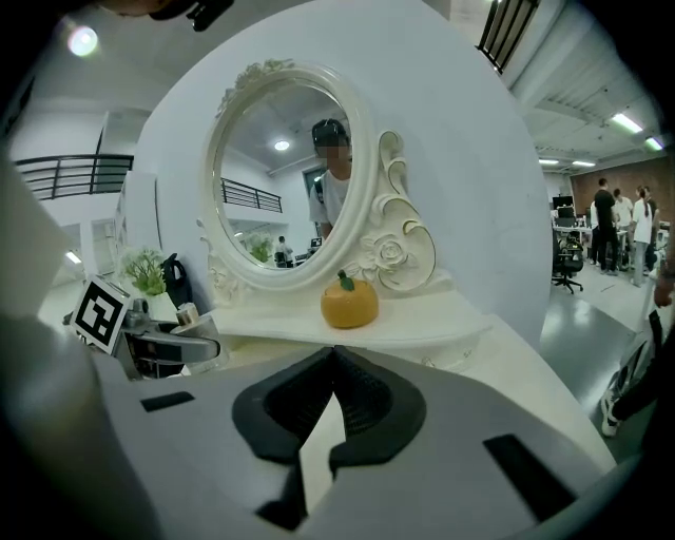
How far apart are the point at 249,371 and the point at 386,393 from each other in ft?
0.230

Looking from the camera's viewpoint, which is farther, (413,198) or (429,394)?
(413,198)

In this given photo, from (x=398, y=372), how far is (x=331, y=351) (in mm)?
44

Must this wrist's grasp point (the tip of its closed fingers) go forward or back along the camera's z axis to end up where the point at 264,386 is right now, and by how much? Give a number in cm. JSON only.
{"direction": "back", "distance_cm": 4.9}

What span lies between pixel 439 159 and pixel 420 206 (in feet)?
0.442

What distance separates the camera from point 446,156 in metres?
0.305

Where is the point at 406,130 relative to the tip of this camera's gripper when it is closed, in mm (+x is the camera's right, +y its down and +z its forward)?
(180, -403, 205)

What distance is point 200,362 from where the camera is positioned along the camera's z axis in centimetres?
14.0

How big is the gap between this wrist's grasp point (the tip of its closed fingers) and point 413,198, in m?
0.379

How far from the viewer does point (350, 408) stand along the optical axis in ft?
0.268

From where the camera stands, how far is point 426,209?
348mm

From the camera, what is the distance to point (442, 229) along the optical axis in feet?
1.145

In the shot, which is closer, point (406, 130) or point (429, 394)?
point (429, 394)

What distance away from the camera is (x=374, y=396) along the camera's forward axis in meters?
0.064

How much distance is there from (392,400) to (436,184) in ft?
1.438

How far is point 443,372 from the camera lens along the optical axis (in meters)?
0.064

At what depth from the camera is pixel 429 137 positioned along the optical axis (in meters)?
0.303

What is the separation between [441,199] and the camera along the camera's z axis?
13.18 inches

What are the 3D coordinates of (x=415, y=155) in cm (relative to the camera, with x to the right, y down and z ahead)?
(19.0, -27.9, 32.4)

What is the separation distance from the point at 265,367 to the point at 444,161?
0.501m

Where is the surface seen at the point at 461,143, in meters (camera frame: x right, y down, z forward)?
(0.317, -0.320, 0.286)

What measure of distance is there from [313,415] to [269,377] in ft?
0.144

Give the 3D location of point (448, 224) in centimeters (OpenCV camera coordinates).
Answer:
(27.4, -10.9, 34.3)
